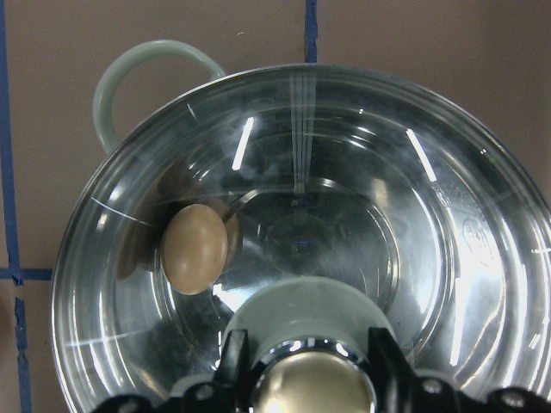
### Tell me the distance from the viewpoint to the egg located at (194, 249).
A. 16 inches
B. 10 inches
B. 10 inches

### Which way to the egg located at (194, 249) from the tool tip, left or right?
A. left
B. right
A. left

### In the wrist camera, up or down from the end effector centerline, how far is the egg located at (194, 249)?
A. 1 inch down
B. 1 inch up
B. 1 inch up

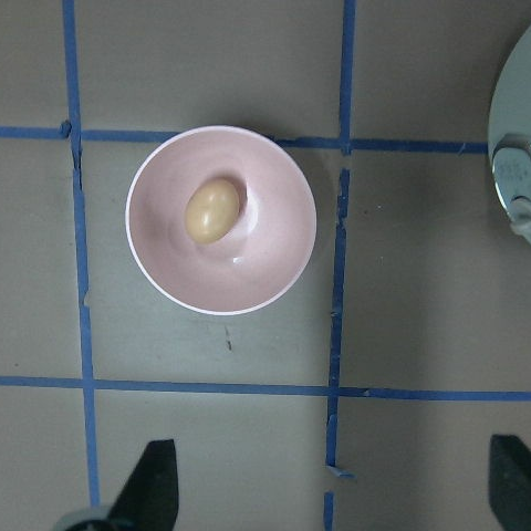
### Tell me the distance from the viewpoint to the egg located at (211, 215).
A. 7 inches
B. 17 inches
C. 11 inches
B. 17 inches

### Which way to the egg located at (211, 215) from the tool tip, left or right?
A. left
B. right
A. left

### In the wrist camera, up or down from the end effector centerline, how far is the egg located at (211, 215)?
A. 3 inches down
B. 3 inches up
B. 3 inches up

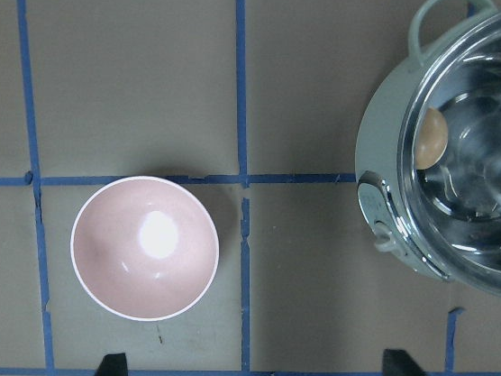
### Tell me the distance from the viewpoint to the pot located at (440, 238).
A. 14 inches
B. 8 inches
A. 14 inches

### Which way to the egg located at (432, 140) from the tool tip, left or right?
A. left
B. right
B. right

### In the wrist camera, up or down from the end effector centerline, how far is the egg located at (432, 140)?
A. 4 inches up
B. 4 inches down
A. 4 inches up

